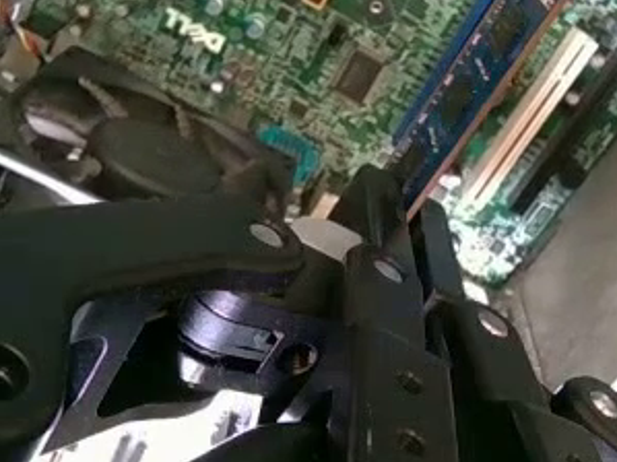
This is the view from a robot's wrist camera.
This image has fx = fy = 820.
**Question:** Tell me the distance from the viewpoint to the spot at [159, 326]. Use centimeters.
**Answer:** ~10.8 centimeters

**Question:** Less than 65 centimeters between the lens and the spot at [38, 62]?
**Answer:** yes

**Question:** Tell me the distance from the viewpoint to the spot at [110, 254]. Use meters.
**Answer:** ~0.093 meters

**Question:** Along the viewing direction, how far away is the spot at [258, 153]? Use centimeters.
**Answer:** ~30.7 centimeters

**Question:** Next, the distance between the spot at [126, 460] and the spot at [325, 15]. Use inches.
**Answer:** ~10.8 inches

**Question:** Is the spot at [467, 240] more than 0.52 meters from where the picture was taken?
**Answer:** no

